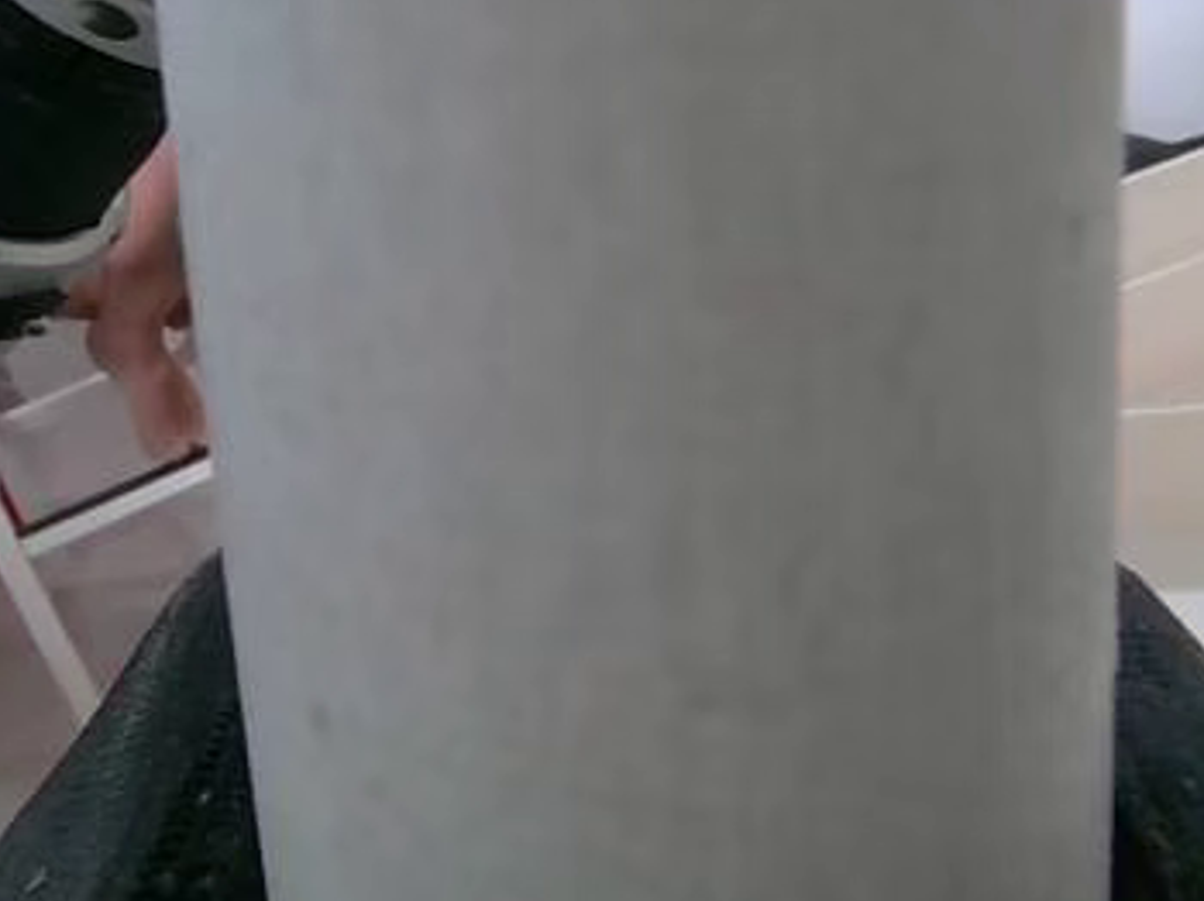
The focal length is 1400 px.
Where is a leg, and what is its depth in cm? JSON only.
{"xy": [682, 349], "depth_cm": 5.5}
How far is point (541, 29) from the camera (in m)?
0.054
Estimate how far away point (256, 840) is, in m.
0.065
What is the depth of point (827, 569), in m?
0.057
